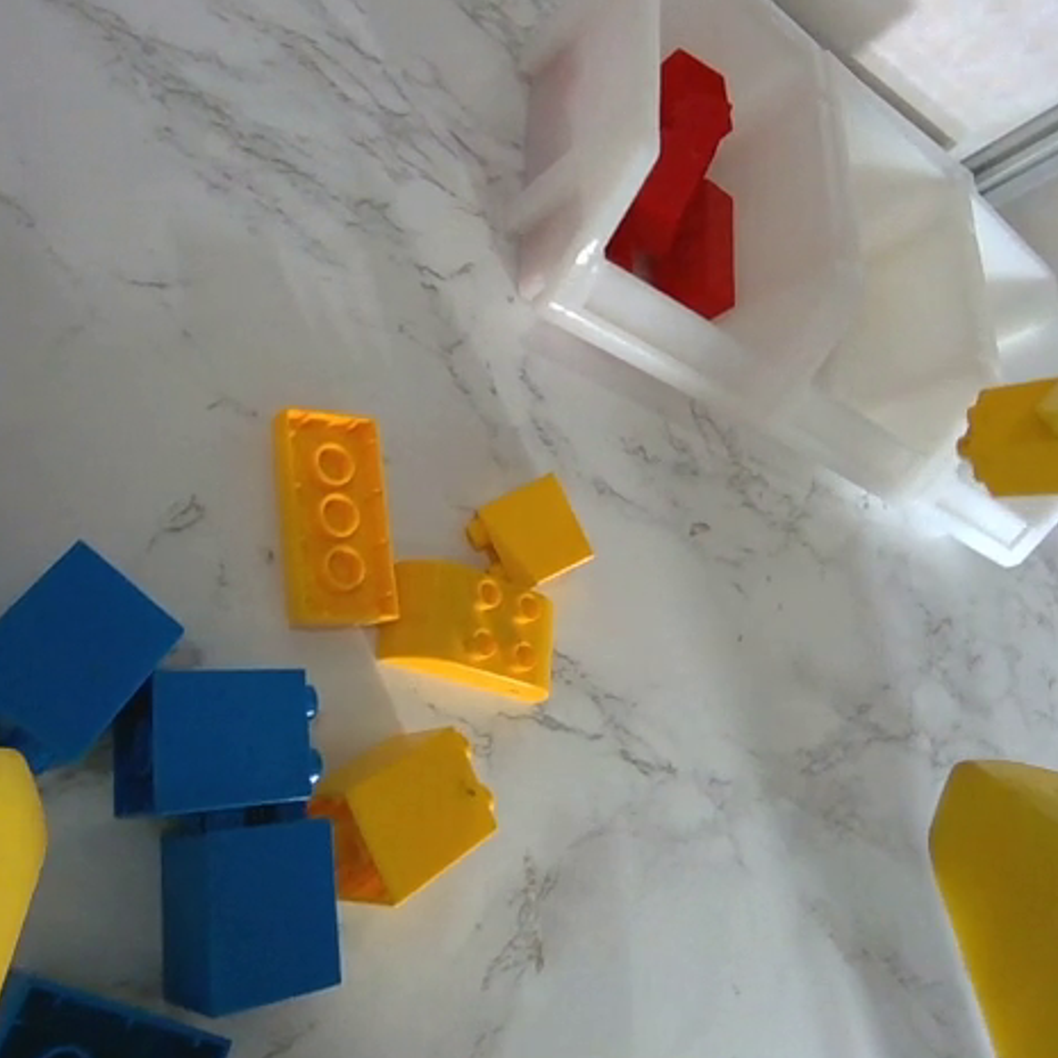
To place the red lego near (695, 271) at the yellow lego near (331, 465), the robot would have to move it horizontally to the left in the image.
If the robot picked up the yellow brick near (467, 629), it would carry it to the red lego near (695, 271) by moving it to the right in the frame.
The way the yellow lego near (331, 465) must go, vertically in the frame, to land at the yellow brick near (467, 629) is down.
the on-screen vertical direction for getting the yellow lego near (331, 465) to the red lego near (695, 271) is up
